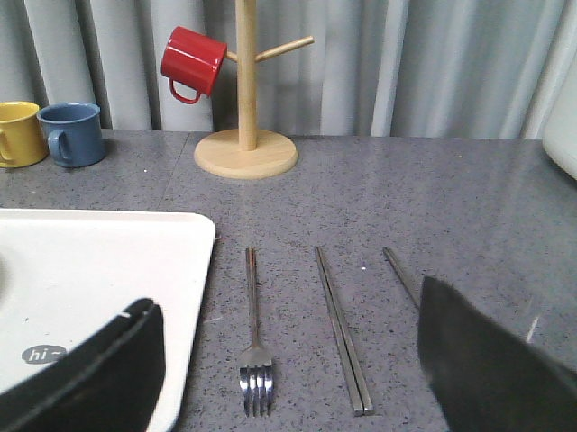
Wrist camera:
[request] What's the distance from my viewpoint to pixel [554, 102]? Roughly is fine.
[reply] 0.68 meters
[request] Pixel [326, 371] or pixel [263, 177]: which one is farther away from the camera?
[reply] pixel [263, 177]
[request] Please tell me the depth of pixel [45, 73] as seen from the camera. Roughly is fine.
[reply] 0.67 meters
[request] Please tell me the depth of pixel [391, 39] as seen from the camera. Roughly is fine.
[reply] 0.64 meters
